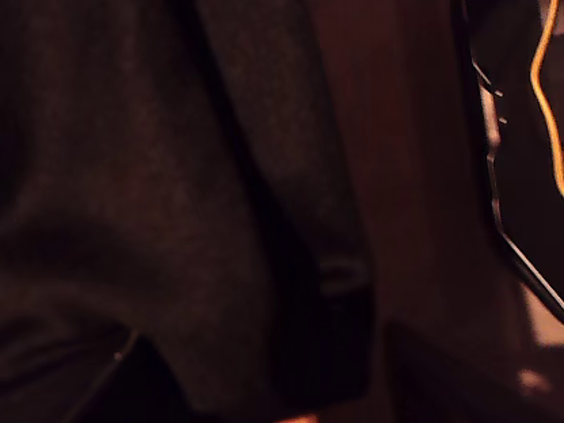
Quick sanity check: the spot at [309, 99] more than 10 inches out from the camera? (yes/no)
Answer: no
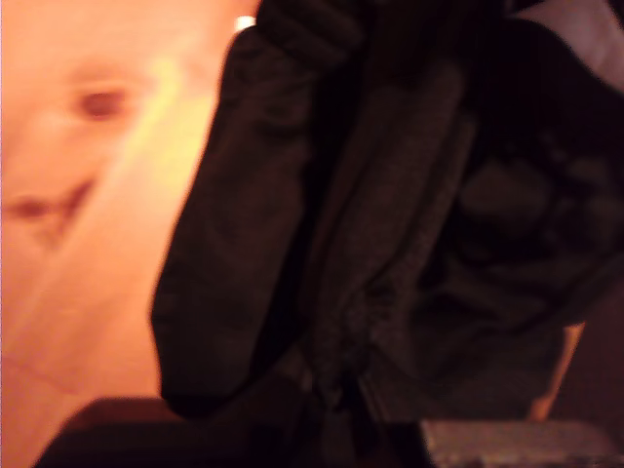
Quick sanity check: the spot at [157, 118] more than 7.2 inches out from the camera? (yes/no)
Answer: yes
